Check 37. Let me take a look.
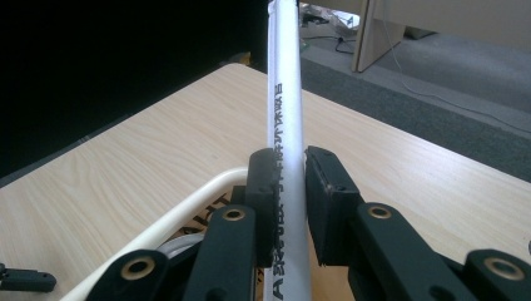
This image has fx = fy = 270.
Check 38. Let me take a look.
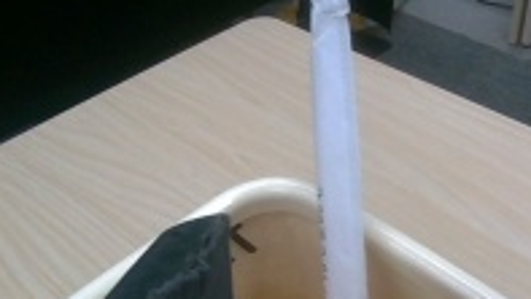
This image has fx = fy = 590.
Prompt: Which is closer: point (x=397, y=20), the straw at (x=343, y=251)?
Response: The straw at (x=343, y=251).

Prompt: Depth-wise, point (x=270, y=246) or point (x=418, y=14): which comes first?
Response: Point (x=270, y=246).

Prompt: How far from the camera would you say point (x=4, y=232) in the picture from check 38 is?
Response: 42.2 cm.

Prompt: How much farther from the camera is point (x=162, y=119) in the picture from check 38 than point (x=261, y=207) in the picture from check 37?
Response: 42.2 cm.

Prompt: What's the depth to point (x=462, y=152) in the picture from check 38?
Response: 42.5 cm.

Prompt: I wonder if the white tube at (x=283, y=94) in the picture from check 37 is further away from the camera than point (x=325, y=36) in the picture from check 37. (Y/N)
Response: N.

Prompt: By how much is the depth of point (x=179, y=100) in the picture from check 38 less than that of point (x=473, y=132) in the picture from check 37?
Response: 72.4 cm.

